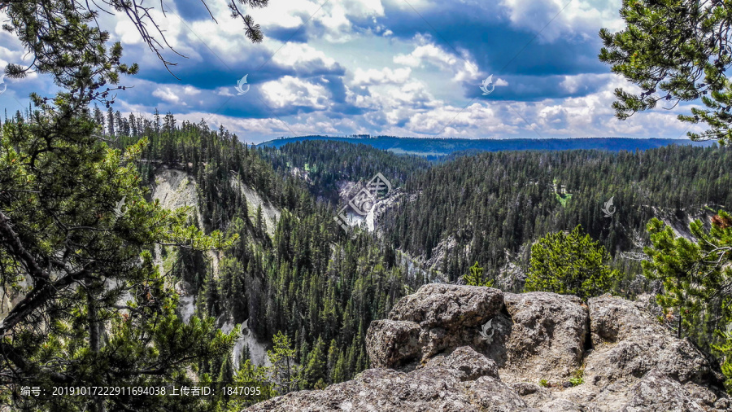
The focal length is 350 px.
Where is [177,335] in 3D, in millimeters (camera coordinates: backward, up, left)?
(-6930, -2594, 3766)

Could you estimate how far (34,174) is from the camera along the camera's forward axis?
621 cm

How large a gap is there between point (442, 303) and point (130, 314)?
9394 mm

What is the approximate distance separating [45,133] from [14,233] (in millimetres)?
1815

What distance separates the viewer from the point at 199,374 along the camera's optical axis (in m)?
7.60

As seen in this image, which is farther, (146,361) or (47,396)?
(146,361)

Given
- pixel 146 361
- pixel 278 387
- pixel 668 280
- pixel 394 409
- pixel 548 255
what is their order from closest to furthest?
pixel 394 409 < pixel 146 361 < pixel 668 280 < pixel 548 255 < pixel 278 387

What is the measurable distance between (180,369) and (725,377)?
12.4 m

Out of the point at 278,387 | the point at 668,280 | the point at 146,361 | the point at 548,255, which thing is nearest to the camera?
the point at 146,361

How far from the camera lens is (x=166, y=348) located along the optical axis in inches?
273

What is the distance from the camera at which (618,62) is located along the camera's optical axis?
336 inches

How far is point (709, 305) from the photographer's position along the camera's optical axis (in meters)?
7.93

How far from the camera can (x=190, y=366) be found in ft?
24.9

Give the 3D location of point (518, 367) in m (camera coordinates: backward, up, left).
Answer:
(-10.76, -5.01, -4.73)

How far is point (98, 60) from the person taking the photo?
22.8 ft

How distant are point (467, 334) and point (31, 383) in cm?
1111

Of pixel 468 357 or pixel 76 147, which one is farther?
pixel 468 357

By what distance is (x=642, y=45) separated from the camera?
7793mm

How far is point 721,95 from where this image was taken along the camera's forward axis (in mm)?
7562

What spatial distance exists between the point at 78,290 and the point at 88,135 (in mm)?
2852

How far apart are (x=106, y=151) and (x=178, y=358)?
4.52 metres

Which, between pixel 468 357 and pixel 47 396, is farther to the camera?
pixel 468 357

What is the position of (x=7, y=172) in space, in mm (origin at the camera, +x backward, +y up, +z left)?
(-5637, 549, 5828)
